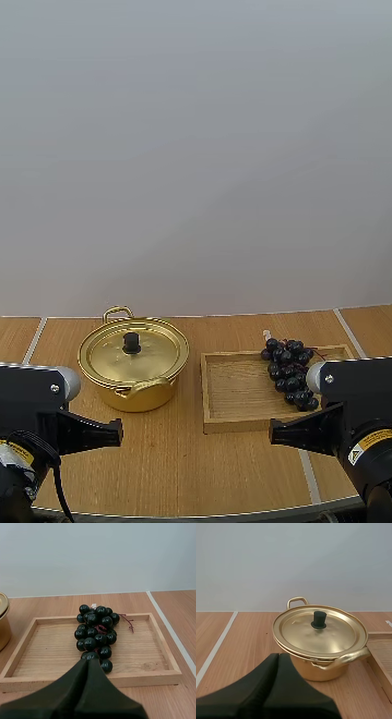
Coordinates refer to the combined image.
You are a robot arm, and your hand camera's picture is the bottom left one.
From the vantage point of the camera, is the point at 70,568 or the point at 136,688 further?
the point at 70,568

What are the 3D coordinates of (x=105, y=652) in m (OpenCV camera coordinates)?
(0.012, 0.048, 0.240)

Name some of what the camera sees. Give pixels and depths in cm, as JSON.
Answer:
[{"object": "grapes", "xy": [96, 635], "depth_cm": 25.7}, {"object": "tray", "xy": [138, 650], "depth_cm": 27.6}]

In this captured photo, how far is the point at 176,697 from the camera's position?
0.210 metres

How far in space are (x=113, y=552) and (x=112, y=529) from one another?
52 mm

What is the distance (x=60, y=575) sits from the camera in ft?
1.472

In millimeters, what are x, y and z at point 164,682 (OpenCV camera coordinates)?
(97, 90, 223)

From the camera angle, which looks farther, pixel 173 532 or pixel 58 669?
pixel 173 532

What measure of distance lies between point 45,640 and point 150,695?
0.691 feet

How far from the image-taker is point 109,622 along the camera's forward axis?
279 millimetres

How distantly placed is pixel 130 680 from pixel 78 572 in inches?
12.89

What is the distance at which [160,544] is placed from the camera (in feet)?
1.307

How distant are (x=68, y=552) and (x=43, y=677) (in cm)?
31.7

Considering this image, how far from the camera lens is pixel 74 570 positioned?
1.442ft

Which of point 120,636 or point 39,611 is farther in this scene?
point 39,611

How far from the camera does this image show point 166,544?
398 millimetres

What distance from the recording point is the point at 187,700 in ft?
0.674

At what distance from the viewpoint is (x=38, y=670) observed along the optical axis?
0.839 feet
